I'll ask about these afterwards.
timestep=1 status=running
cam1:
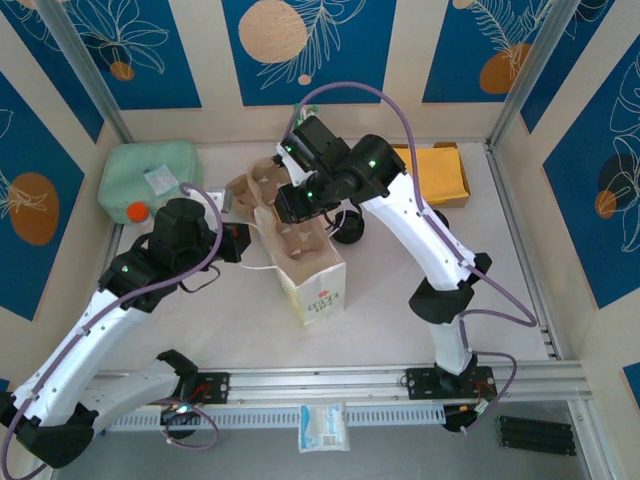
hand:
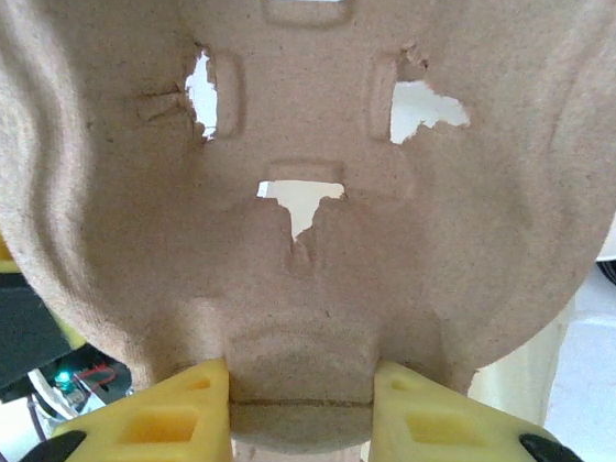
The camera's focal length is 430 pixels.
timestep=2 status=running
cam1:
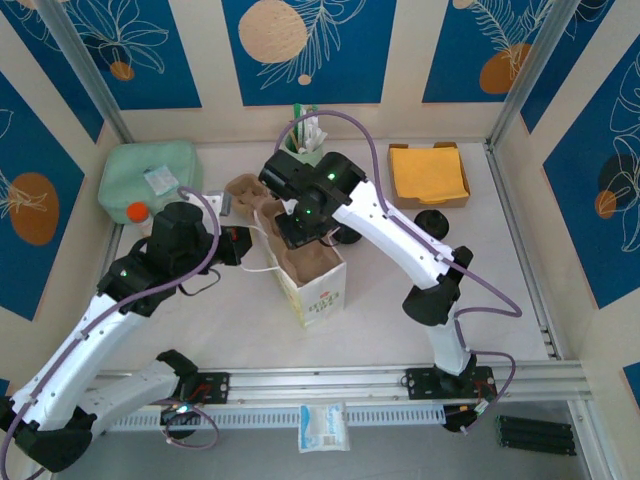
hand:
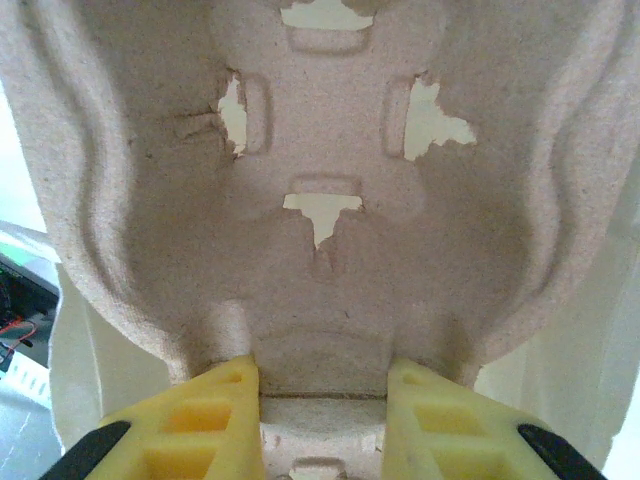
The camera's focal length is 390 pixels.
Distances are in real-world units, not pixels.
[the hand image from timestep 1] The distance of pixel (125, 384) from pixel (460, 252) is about 48.6cm.
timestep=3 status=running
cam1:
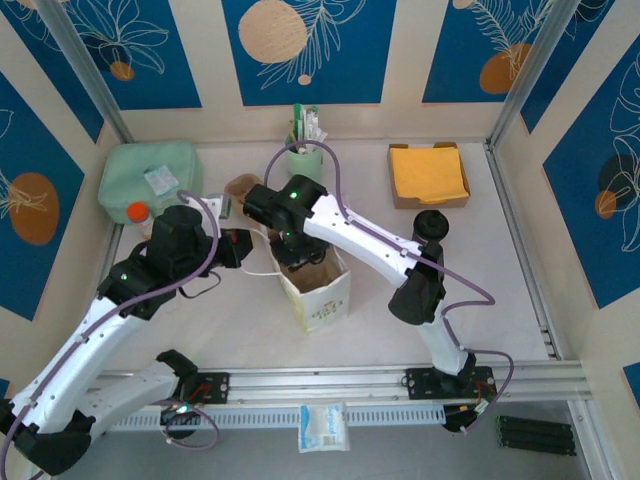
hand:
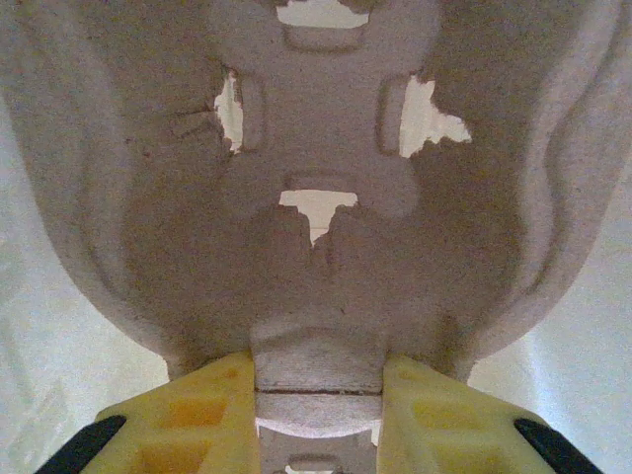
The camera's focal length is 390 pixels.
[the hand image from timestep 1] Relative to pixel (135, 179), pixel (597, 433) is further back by 27.8cm.
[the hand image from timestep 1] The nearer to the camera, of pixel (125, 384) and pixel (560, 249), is pixel (560, 249).
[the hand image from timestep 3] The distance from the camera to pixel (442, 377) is 7.8cm.
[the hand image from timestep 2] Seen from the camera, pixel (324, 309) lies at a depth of 8.7cm.
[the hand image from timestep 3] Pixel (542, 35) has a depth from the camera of 6.7cm.
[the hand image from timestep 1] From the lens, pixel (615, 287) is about 36.4cm away.
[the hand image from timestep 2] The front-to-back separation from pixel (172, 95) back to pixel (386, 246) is 2.3cm.
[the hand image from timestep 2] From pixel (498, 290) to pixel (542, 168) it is 2.7cm.
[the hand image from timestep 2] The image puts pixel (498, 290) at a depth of 8.4cm.
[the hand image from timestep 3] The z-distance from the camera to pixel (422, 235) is 9.6cm.
